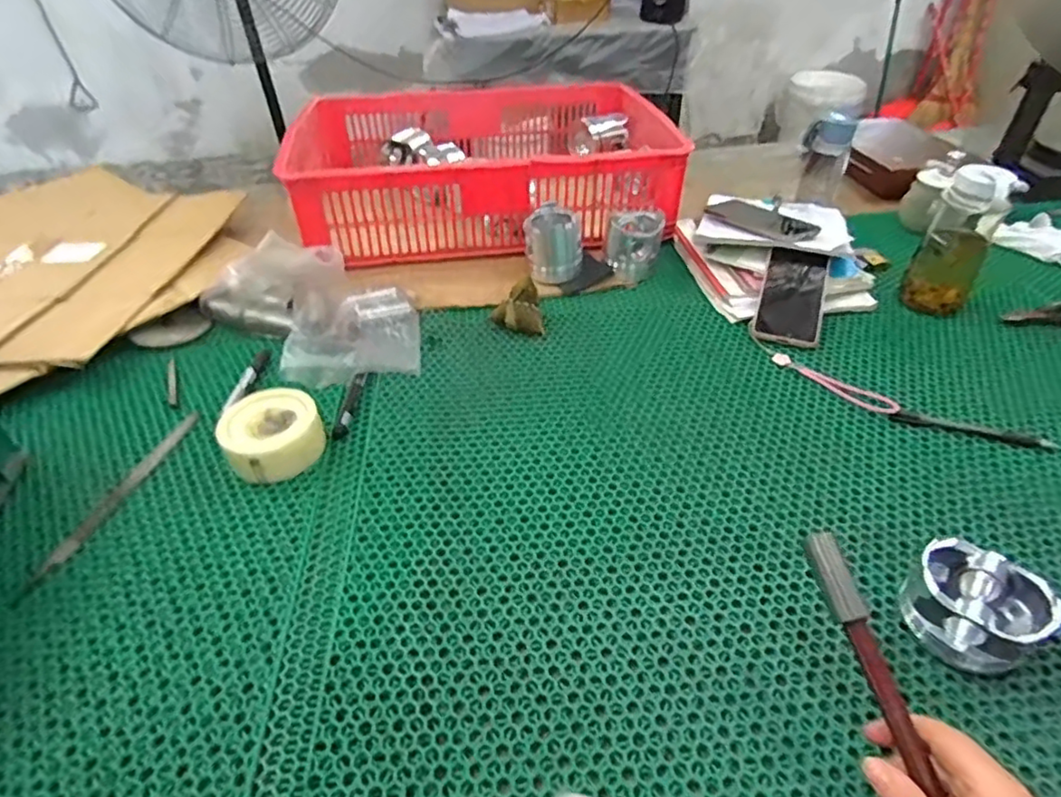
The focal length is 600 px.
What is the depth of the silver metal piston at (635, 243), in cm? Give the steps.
Edges: (634, 210), (634, 285)
Actual size ≈ 11.3 cm
Size in the image = 285 − 210 = 75 px
Distance = focal length × actual size ÷ size in the image = 600 × 11.3 ÷ 75 = 90.4 cm
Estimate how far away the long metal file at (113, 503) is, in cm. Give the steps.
Edges: (198, 413), (19, 599)
Actual size ≈ 25.8 cm
Size in the image = √((198 − 19)² + (599 − 413)²) = 258 px
Distance = focal length × actual size ÷ size in the image = 600 × 25.8 ÷ 258 = 60.0 cm
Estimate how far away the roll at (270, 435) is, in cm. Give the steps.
Edges: (215, 435), (326, 435)
Actual size ≈ 11.6 cm
Size in the image = 326 − 215 = 111 px
Distance = focal length × actual size ÷ size in the image = 600 × 11.6 ÷ 111 = 62.7 cm
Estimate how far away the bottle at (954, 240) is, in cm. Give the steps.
Edges: (984, 166), (915, 311)
Actual size ≈ 20.8 cm
Size in the image = √((984 − 915)² + (311 − 166)²) = 161 px
Distance = focal length × actual size ÷ size in the image = 600 × 20.8 ÷ 161 = 77.5 cm
